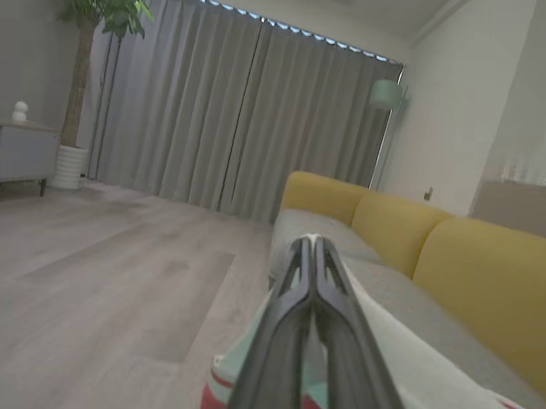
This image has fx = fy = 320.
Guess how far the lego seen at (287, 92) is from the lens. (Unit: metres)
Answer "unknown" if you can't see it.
unknown
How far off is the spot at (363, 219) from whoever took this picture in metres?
2.25
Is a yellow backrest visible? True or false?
true
